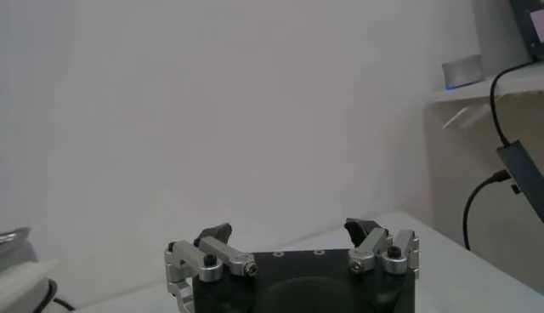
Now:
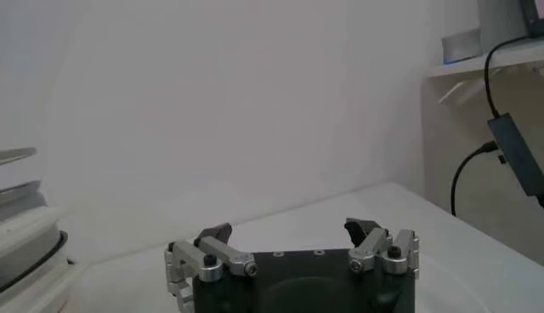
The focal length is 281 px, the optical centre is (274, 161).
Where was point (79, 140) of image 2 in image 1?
[76, 175]
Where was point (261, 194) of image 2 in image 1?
[263, 227]
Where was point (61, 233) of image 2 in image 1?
[50, 283]
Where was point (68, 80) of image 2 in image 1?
[66, 115]
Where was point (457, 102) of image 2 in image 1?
[463, 127]
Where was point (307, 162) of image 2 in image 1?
[310, 193]
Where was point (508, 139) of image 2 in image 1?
[520, 168]
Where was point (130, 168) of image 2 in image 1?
[127, 203]
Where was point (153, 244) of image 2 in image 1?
[149, 282]
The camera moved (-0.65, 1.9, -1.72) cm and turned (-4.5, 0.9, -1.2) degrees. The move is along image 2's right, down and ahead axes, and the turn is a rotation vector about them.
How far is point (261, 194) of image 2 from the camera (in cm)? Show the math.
Match in image 1: (263, 227)
Lens distortion: small
Without the rotation = (263, 227) rotated by (4.5, -0.9, 1.2) degrees = (258, 204)
Disparity in y = 204 - 194 = 10 px
Pixels from centre = 204 - 161 = 43 px
Depth = (focal length · move down - pixels from centre · move ahead) / disparity = (281 · 1.9 - 43 · (-1.72)) / 10 = (533.9 - (-73.96)) / 10 = 607.86 / 10 = 60.8 cm
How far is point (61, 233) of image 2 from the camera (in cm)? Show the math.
Match in image 1: (50, 283)
Lens distortion: small
Without the rotation = (50, 283) rotated by (4.5, -0.9, 1.2) degrees = (47, 254)
Disparity in y = 254 - 233 = 21 px
Pixels from centre = 254 - 161 = 93 px
Depth = (focal length · move down - pixels from centre · move ahead) / disparity = (281 · 1.9 - 93 · (-1.72)) / 21 = (533.9 - (-159.96)) / 21 = 693.86 / 21 = 33.0 cm
